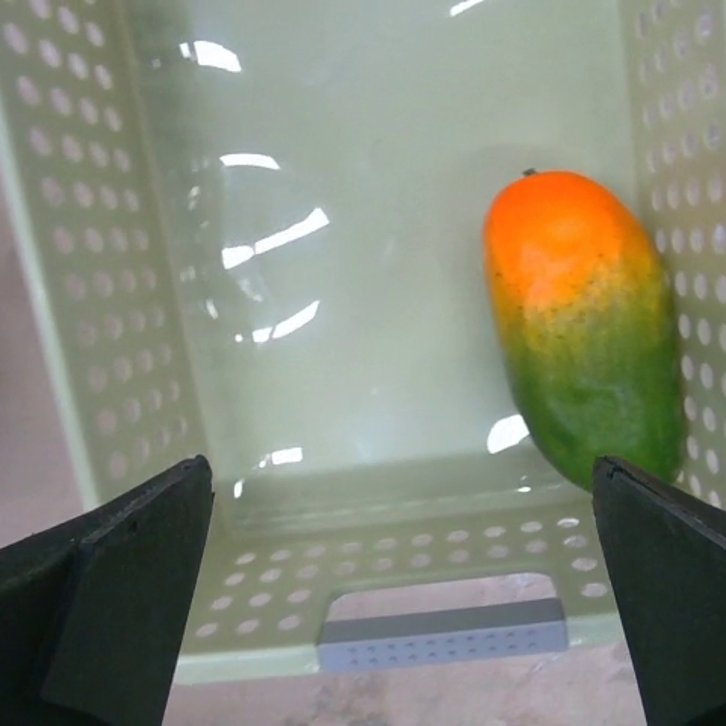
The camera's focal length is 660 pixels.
Is the orange-green fruit at (578, 288) most distant from the right or left edge of the photo?
Answer: left
During a left-to-right gripper sweep in the camera's view, is the orange-green fruit at (578, 288) reached before or after the gripper's present spot?
Answer: after
